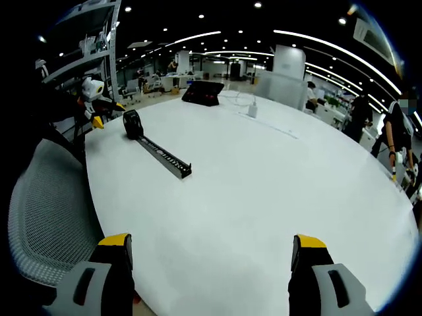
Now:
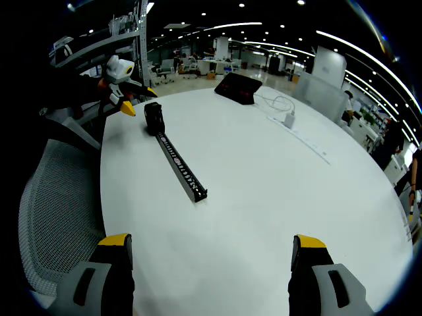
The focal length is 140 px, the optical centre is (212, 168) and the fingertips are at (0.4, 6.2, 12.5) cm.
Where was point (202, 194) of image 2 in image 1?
[187, 170]
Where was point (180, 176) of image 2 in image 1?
[165, 162]
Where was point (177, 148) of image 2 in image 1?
[157, 144]
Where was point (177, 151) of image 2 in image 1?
[158, 145]
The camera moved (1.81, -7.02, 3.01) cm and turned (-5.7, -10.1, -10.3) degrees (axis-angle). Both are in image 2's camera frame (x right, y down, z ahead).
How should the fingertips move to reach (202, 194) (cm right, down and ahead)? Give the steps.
In image 1: (187, 170)
Lens distortion: small
Without the rotation = (187, 170) rotated by (5.7, 10.1, 10.3) degrees = (213, 154)
Shift in y = 154 - 194 = -40 px
Pixels from centre = 154 - 168 = -14 px
Depth = (focal length × move down - pixels from centre × move ahead) / shift = (140 × (-7.02) - (-14) × 3.01) / (-40) = (-982.8 - (-42.14)) / (-40) = -940.66 / (-40) = 23.5 cm
Right of the camera ≈ -1.6 cm
Down from the camera ≈ 4.5 cm
From the fingertips = (right, down, depth) - fingertips = (-1.6, 4.5, 23.5) - (0.4, 6.2, 12.5) = (-2.0, -1.7, 11.0) cm
Between the fingers? no
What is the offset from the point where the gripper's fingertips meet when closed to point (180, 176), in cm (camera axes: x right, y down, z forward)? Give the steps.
In image 1: (165, 162)
Lens distortion: small
Without the rotation = (165, 162) rotated by (5.7, 10.1, 10.3) degrees = (194, 143)
Shift in y = 143 - 176 = -33 px
Pixels from centre = 143 - 168 = -25 px
Depth = (focal length × move down - pixels from centre × move ahead) / shift = (140 × (-7.02) - (-25) × 3.01) / (-33) = (-982.8 - (-75.25)) / (-33) = -907.55 / (-33) = 27.5 cm
Right of the camera = (x - centre x) × depth / focal length = (180 - 212) × 27.5 / 140 = -6.3 cm
Down from the camera = (y - centre y) × depth / focal length = (176 - 168) × 27.5 / 140 = 1.6 cm
From the fingertips = (right, down, depth) - fingertips = (-6.3, 1.6, 27.5) - (0.4, 6.2, 12.5) = (-6.7, -4.6, 15.0) cm
Between the fingers? no
